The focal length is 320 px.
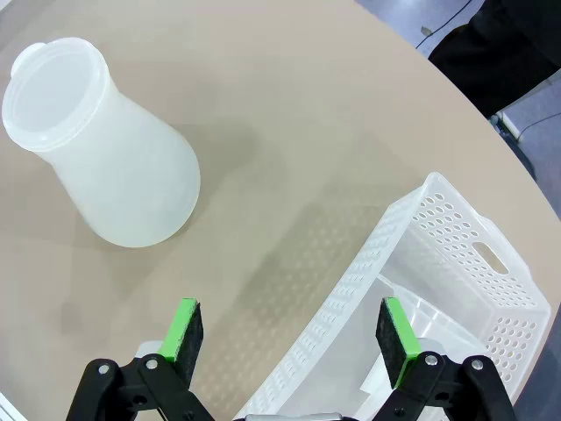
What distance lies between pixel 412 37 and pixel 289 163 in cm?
165.6

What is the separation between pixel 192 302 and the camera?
12.5 cm

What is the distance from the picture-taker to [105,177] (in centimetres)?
13.4

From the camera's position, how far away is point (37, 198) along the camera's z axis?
22.9 centimetres

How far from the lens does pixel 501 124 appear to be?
1.456 metres

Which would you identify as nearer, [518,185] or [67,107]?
[67,107]

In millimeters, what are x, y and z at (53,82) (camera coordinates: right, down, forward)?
(-85, -48, 88)

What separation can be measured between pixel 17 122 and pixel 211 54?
0.231 m

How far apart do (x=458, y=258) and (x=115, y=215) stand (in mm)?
300

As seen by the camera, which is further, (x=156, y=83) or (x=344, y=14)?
(x=344, y=14)

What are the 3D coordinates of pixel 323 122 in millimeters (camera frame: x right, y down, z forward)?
(37, -86, 289)

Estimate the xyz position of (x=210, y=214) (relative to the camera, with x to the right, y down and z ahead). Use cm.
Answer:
(-6.0, 0.1, 25.8)

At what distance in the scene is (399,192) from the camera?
0.964 feet

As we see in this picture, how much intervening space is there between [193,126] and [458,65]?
836 millimetres

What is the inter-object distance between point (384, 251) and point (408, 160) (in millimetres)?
138

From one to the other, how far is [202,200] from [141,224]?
6.7 cm

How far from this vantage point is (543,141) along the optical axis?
1.518 metres

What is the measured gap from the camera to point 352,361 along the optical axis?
0.859 feet

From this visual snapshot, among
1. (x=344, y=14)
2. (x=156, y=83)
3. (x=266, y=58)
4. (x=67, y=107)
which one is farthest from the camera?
(x=344, y=14)

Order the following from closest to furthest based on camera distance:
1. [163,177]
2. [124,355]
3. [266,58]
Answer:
[163,177] < [124,355] < [266,58]

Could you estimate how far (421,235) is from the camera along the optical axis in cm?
29.1

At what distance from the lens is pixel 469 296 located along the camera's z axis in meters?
0.296

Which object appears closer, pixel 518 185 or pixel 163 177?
pixel 163 177
